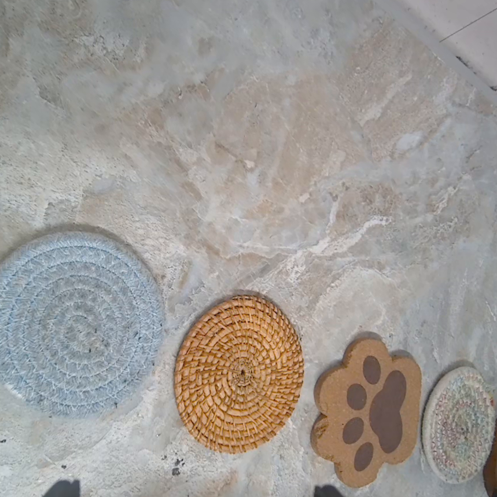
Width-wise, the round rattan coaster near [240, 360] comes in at 10.2 cm.
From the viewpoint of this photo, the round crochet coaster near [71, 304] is 23.1 cm away.
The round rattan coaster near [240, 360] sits 27.9 cm from the camera.
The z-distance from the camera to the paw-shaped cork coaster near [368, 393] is 32.7 cm.
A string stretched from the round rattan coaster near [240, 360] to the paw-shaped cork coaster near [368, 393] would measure 12.7 cm.
